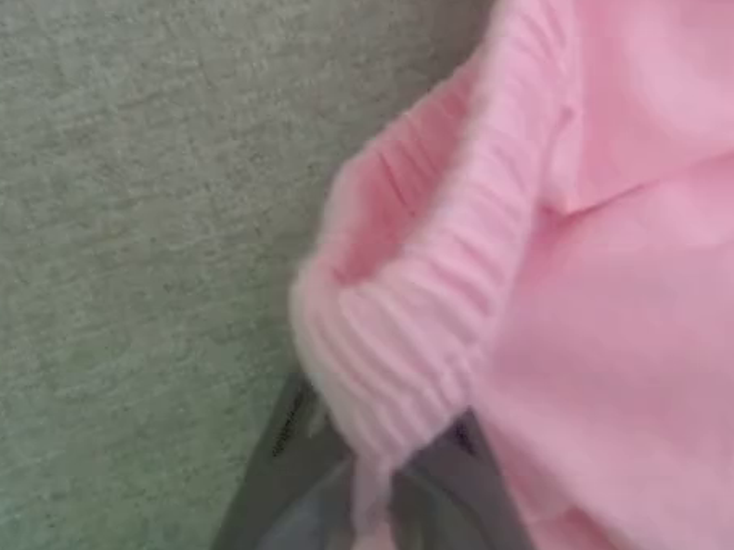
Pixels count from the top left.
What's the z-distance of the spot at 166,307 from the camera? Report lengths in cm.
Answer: 10.1 cm.
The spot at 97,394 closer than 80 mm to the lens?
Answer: No.
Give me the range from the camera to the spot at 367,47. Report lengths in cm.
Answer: 11.2 cm.
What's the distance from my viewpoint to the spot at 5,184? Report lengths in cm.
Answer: 9.8 cm.
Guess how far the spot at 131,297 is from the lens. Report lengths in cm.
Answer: 10.0 cm.
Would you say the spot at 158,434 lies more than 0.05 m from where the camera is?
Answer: Yes.
